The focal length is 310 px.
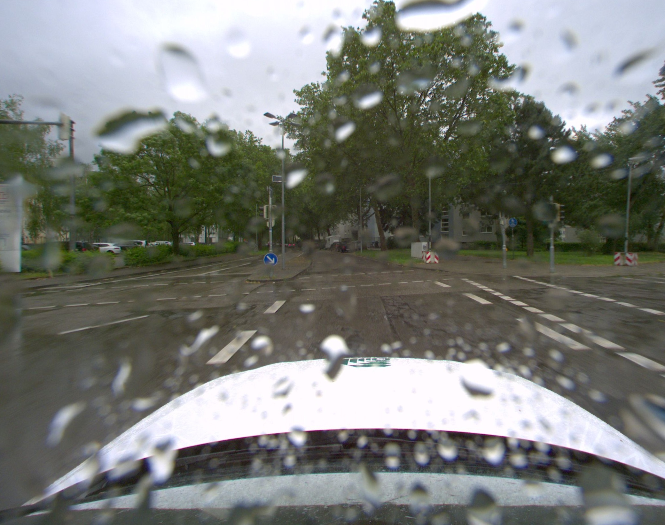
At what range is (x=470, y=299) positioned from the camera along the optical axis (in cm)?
762

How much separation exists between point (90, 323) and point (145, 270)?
594 inches

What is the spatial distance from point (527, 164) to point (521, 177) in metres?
1.95

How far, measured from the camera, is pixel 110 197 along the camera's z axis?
23.8 metres

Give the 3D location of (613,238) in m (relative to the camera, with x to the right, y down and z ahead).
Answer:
(26.08, -2.17, 26.29)

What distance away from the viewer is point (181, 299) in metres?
9.52

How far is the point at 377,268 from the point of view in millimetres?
17423

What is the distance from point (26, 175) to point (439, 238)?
51.1 meters

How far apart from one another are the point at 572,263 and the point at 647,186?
21011 mm

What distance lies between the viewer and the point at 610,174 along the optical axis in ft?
92.7

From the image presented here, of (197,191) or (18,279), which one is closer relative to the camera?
(18,279)

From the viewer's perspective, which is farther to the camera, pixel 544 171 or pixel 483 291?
pixel 544 171

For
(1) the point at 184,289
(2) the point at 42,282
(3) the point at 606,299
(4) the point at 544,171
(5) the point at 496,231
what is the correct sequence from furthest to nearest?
1. (5) the point at 496,231
2. (4) the point at 544,171
3. (2) the point at 42,282
4. (1) the point at 184,289
5. (3) the point at 606,299

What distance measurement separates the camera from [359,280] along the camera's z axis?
40.8 ft

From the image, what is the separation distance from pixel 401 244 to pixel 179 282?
38.8 meters

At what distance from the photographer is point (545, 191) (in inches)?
664

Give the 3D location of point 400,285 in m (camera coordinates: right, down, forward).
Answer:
(2.40, 0.78, 10.54)

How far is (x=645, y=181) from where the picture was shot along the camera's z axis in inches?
949

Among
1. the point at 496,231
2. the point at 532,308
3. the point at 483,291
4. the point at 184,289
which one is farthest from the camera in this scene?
the point at 496,231

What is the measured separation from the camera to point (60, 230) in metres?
64.4

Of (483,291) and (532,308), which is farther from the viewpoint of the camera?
(483,291)

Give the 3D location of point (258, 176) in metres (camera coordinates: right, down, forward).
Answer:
(-6.68, -7.91, 28.97)

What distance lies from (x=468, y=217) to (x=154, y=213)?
1822 inches
